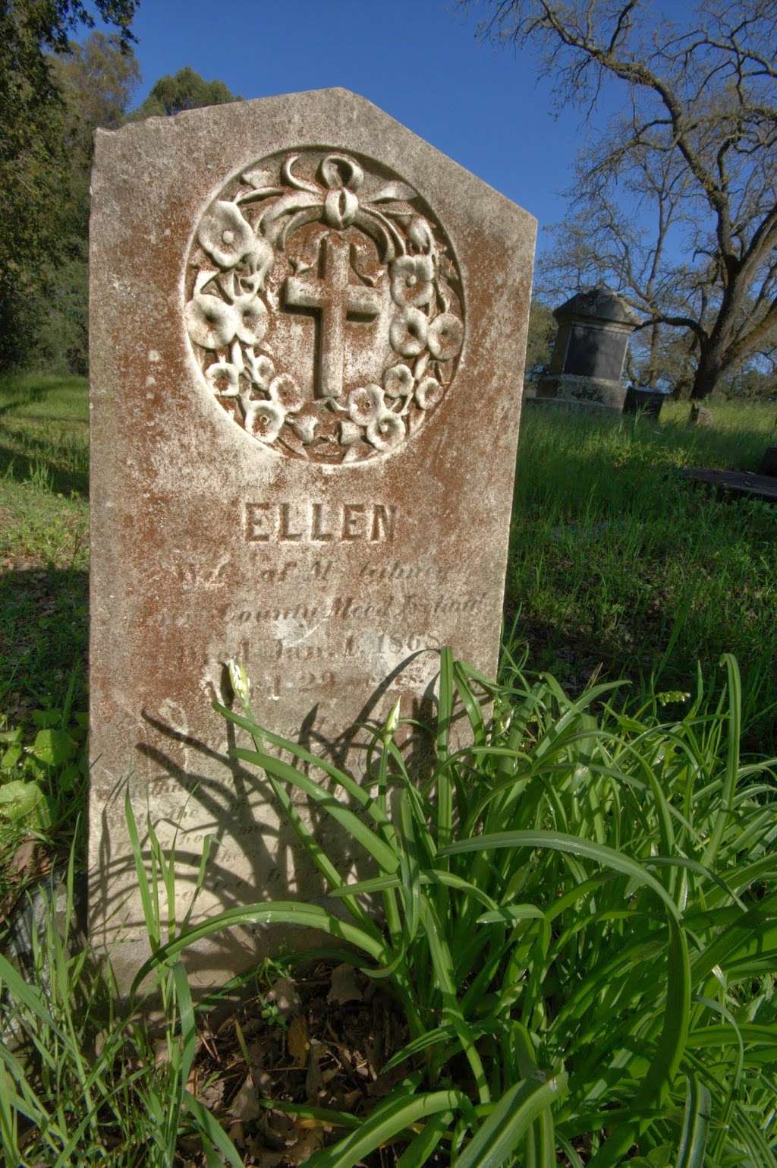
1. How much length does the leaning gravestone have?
Approximately 926 millimetres.
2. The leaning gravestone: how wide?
Approximately 431 millimetres.
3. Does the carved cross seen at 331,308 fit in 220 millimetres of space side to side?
Yes.
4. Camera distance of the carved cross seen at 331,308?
Approximately 787 millimetres.
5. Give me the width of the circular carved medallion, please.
Approximately 276 millimetres.
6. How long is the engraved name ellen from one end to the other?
Approximately 160 millimetres.
